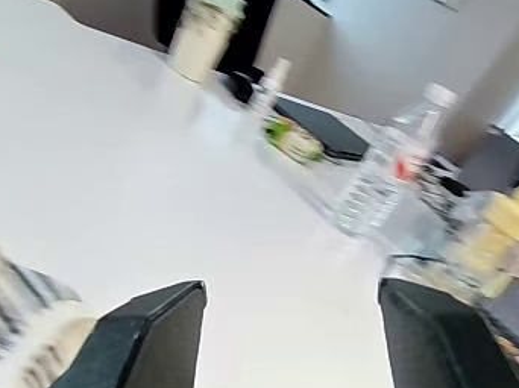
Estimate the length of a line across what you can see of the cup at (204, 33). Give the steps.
Real size ≈ 8.0 cm
Edges: (181, 23), (226, 43)
Size in pixels = √((226 - 181)² + (43 - 23)²) = 49 px
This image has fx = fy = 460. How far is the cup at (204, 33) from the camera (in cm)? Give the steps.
Depth = focal length × real size / size in pixels = 460 × 8.0 / 49 = 75.1 cm
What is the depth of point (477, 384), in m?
0.062
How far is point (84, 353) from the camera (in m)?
0.068
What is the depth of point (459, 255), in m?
0.609
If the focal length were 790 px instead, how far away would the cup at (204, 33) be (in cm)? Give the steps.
Depth = focal length × real size / size in pixels = 790 × 8.0 / 49 = 129.0 cm
